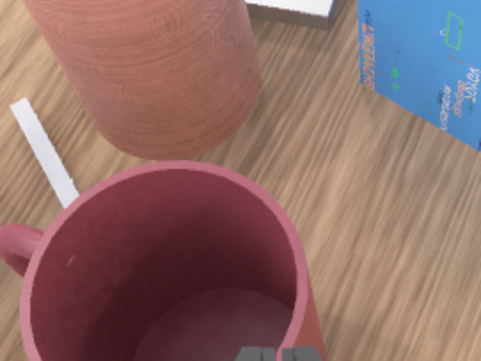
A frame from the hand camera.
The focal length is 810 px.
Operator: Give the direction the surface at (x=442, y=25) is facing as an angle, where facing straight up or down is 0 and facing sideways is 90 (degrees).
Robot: 90
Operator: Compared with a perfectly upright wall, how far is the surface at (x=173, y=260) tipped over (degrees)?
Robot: 0
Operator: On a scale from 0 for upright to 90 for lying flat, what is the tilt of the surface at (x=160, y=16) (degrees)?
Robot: 0
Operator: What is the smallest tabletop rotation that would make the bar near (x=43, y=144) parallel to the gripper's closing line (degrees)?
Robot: 60
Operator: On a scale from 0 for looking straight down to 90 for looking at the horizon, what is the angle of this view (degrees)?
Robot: 30
